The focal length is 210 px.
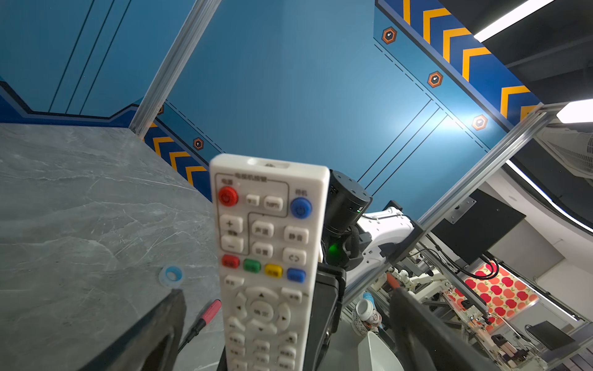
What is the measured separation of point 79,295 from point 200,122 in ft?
1.96

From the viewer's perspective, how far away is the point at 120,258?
41.3 cm

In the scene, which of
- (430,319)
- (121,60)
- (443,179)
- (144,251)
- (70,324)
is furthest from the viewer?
(443,179)

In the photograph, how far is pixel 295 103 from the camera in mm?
734

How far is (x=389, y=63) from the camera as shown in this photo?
2.212 feet

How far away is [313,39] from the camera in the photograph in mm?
690

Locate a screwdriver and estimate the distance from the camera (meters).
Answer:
(211, 312), 0.441 meters

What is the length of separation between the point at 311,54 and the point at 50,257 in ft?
2.57

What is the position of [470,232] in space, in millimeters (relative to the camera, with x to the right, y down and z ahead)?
(672, 177, 768)

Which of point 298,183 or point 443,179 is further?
point 443,179

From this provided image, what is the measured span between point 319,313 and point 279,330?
0.269 feet

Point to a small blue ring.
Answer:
(172, 274)

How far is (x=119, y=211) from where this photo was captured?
488 mm

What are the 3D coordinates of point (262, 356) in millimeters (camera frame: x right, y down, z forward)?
(-14, 90, 114)

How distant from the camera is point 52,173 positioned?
44.6 cm

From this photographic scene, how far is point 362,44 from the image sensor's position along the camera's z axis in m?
0.67

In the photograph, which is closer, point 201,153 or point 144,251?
point 144,251

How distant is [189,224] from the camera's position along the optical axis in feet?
2.00

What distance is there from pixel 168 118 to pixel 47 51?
355 mm
